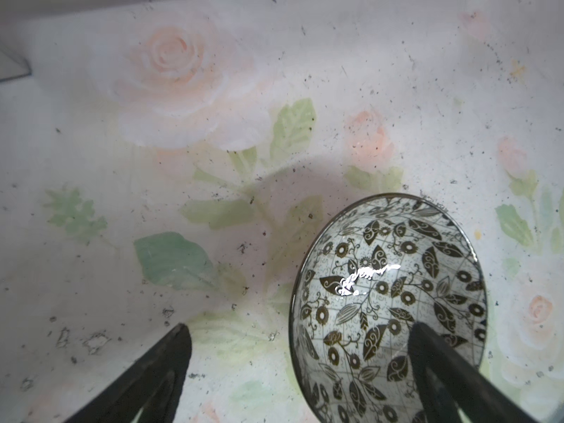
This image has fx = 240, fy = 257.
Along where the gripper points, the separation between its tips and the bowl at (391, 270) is 0.069 metres.
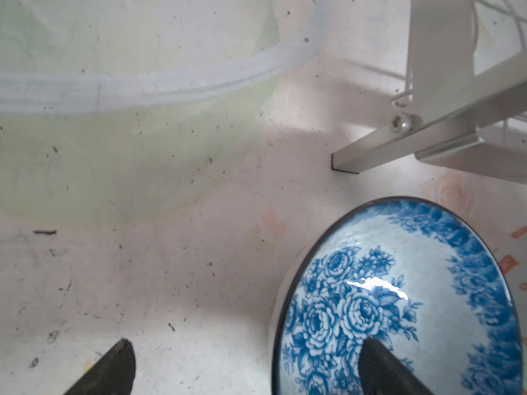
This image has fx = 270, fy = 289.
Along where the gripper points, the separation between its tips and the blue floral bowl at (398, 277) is 0.056 metres.
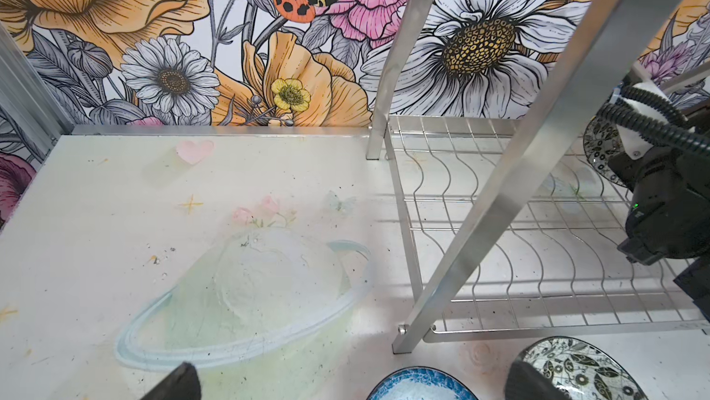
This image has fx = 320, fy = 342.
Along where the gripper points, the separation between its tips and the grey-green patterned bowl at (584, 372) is 0.135 metres.
